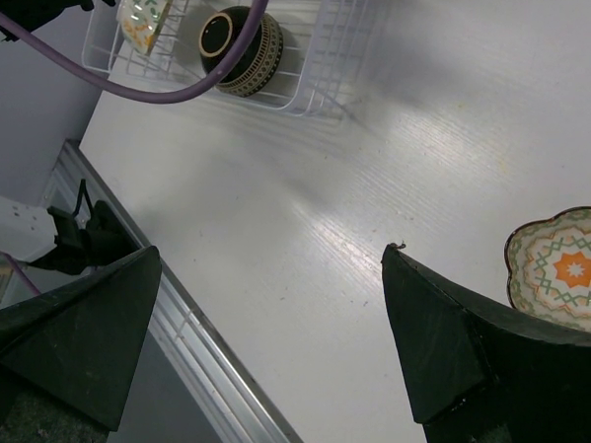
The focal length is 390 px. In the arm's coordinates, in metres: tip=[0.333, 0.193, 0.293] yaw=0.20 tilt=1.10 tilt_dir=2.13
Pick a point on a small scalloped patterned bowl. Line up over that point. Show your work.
Small scalloped patterned bowl: pixel (548, 252)
Spot straight below the gripper: (443, 254)
Offset right in the picture: about 0.086 m
Offset up in the picture: about 0.001 m
Picture right, in the arm's axes = (cos(yaw), sin(yaw)) = (cos(0.20), sin(0.20)) = (0.980, 0.199)
Picture up, in the arm's axes = (-sin(yaw), cos(yaw)) = (-0.199, 0.980)
Move = offset right * picture right + offset up * picture up = 0.086 * (0.980, 0.199) + 0.001 * (-0.199, 0.980) = (0.084, 0.018) m
Target = tip + move = (0.333, 0.193) + (0.084, 0.018) = (0.417, 0.211) m
Length of the move = sqrt(0.084^2 + 0.018^2) = 0.086 m
Lined up to begin with (within 0.02 m)? 0.086 >= 0.02, so no
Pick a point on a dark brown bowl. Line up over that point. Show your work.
Dark brown bowl: pixel (258, 62)
Spot straight below the gripper: (443, 254)
Offset right in the picture: about -0.180 m
Offset up in the picture: about 0.222 m
Picture right, in the arm's axes = (cos(yaw), sin(yaw)) = (cos(0.20), sin(0.20)) = (0.980, 0.199)
Picture up, in the arm's axes = (-sin(yaw), cos(yaw)) = (-0.199, 0.980)
Move = offset right * picture right + offset up * picture up = -0.180 * (0.980, 0.199) + 0.222 * (-0.199, 0.980) = (-0.221, 0.182) m
Target = tip + move = (0.333, 0.193) + (-0.221, 0.182) = (0.112, 0.375) m
Length of the move = sqrt((-0.221)^2 + 0.182^2) = 0.286 m
Lined up to begin with (within 0.02 m)? 0.286 >= 0.02, so no
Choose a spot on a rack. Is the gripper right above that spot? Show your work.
Rack: pixel (332, 49)
Spot straight below the gripper: (443, 254)
Offset right in the picture: about -0.113 m
Offset up in the picture: about 0.242 m
Picture right, in the arm's axes = (cos(yaw), sin(yaw)) = (cos(0.20), sin(0.20)) = (0.980, 0.199)
Picture up, in the arm's axes = (-sin(yaw), cos(yaw)) = (-0.199, 0.980)
Move = offset right * picture right + offset up * picture up = -0.113 * (0.980, 0.199) + 0.242 * (-0.199, 0.980) = (-0.159, 0.215) m
Target = tip + move = (0.333, 0.193) + (-0.159, 0.215) = (0.174, 0.408) m
Length of the move = sqrt((-0.159)^2 + 0.215^2) = 0.267 m
Lined up (within 0.02 m)? 0.267 >= 0.02, so no
